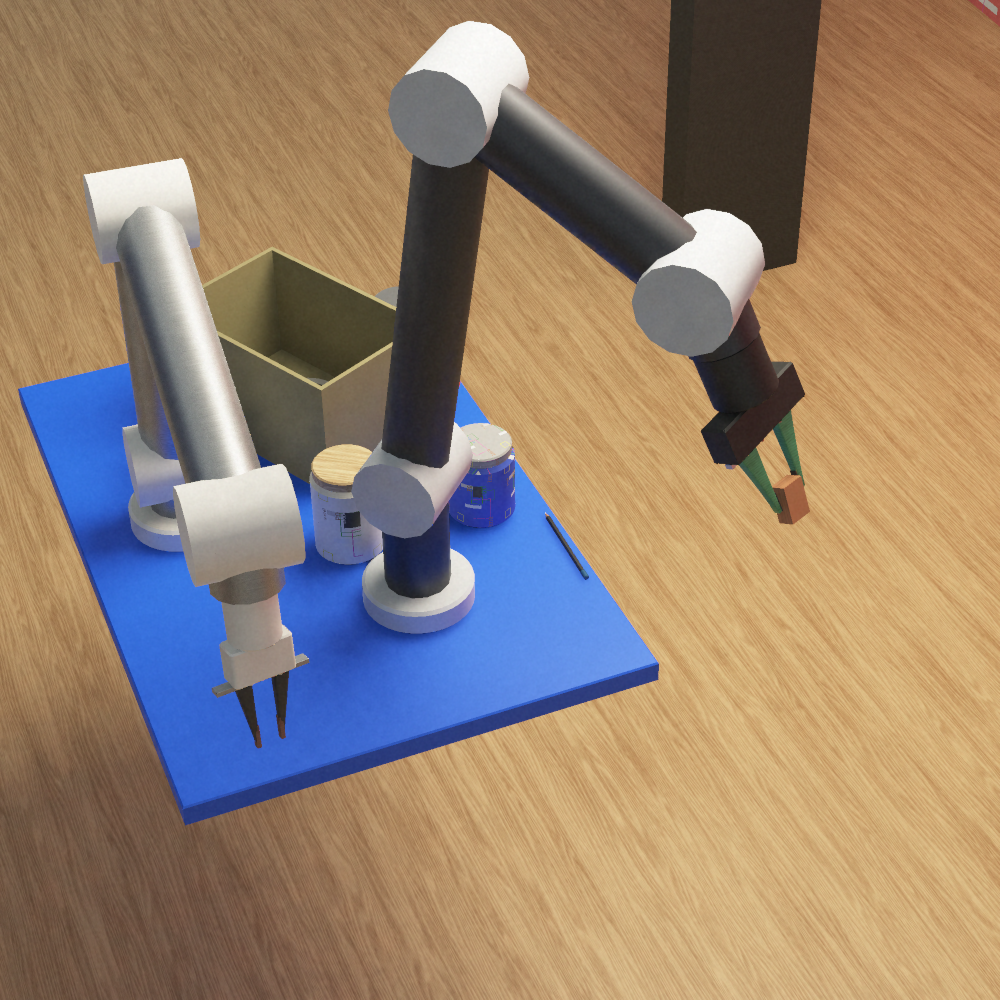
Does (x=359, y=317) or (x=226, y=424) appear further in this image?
(x=359, y=317)

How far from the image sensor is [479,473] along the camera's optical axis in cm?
246.2

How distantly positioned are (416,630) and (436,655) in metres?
0.04

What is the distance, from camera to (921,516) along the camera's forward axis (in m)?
3.67

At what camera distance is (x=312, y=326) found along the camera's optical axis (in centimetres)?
276.3

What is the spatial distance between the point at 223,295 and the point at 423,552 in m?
0.59

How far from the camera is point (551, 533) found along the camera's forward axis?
8.247ft

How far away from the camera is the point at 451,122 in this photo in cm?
191.8

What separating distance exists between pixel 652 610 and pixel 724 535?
25.3 centimetres

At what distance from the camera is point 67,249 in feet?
14.63

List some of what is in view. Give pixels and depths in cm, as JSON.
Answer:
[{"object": "jar", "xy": [486, 479], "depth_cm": 246.8}, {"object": "block", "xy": [791, 499], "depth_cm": 209.6}]

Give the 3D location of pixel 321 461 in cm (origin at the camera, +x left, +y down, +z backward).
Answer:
(22.0, -4.8, -242.2)

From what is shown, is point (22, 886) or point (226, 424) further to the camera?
point (22, 886)

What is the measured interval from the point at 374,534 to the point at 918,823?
1.13m

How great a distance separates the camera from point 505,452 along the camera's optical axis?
2466 millimetres

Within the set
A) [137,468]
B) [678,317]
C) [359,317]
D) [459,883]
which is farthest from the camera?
[459,883]

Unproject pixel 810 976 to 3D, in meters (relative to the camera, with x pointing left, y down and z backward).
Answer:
(-0.452, 0.693, -2.853)

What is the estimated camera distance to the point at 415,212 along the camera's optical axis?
2.03 m
